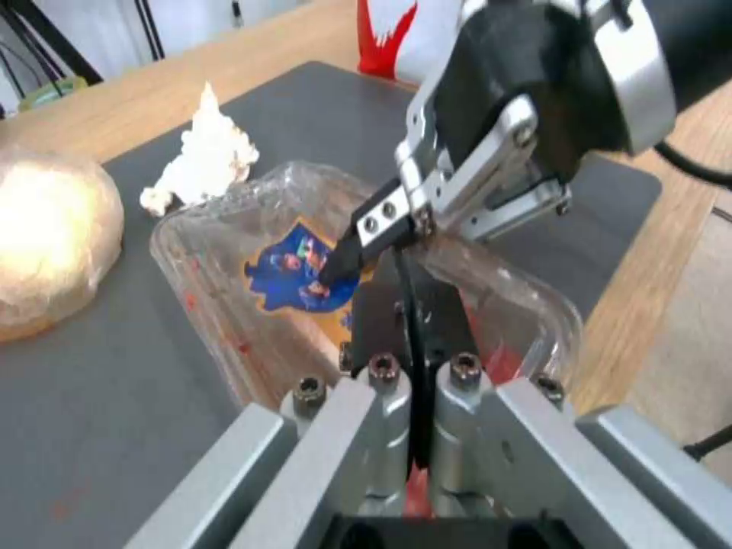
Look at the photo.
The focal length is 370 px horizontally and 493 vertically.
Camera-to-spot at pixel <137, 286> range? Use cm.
23.4

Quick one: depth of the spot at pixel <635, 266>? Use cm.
20.6

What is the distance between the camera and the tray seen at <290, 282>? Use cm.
20.9

